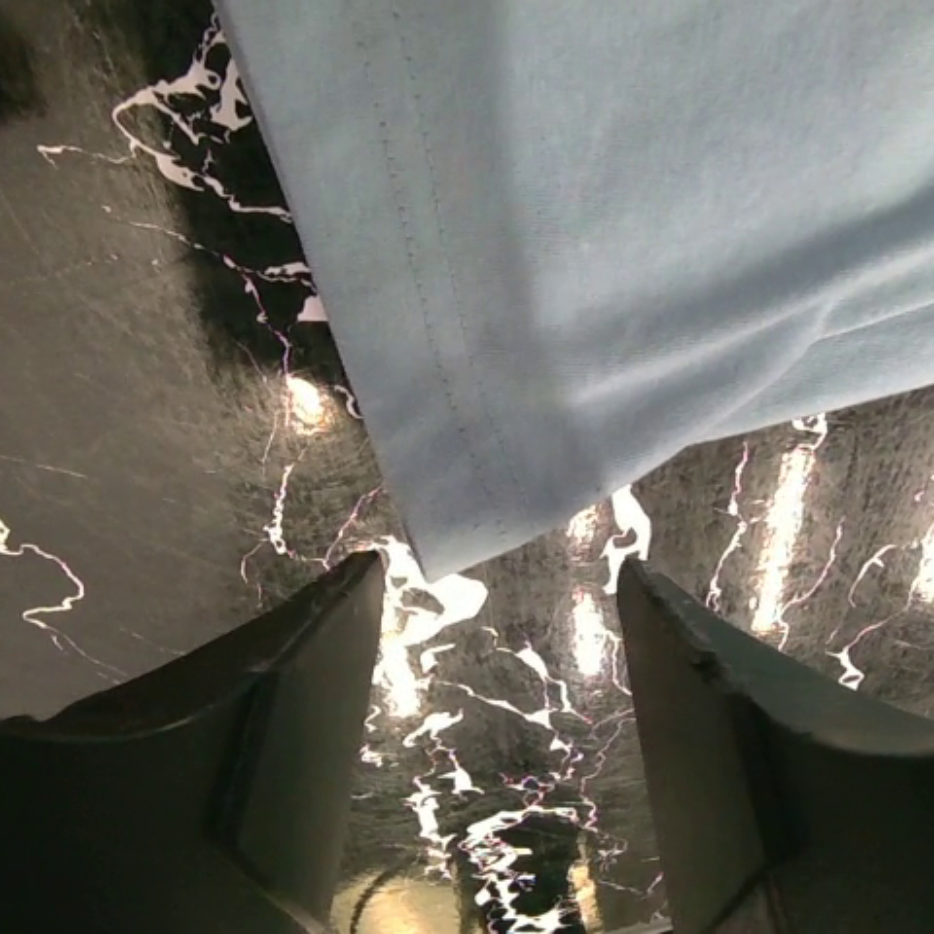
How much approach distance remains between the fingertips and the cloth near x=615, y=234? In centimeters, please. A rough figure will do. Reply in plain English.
The approach depth from the fingertips to the cloth near x=615, y=234 is about 4 centimeters.
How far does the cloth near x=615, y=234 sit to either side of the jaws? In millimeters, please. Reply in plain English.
The left-right offset of the cloth near x=615, y=234 with respect to the end effector is 21 millimeters to the right.
